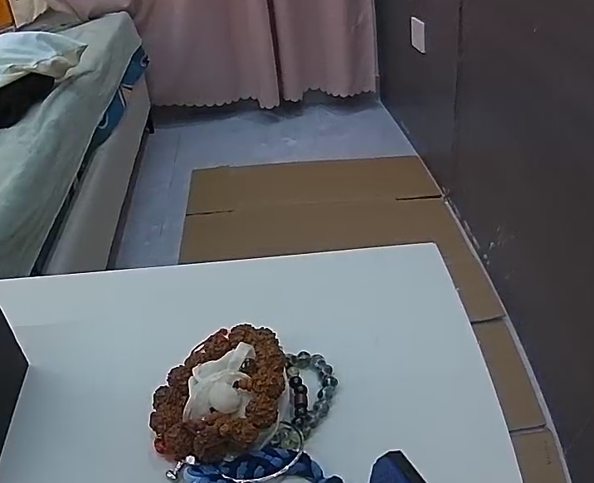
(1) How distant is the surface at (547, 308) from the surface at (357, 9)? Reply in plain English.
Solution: Roughly 1.203 m in a straight line.
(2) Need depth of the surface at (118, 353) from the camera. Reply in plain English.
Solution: Estimated at 0.344 m.
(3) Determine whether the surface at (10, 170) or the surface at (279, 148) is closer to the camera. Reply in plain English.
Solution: That would be the surface at (10, 170).
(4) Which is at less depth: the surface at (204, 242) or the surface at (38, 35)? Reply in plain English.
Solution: The surface at (38, 35) is nearer the lens.
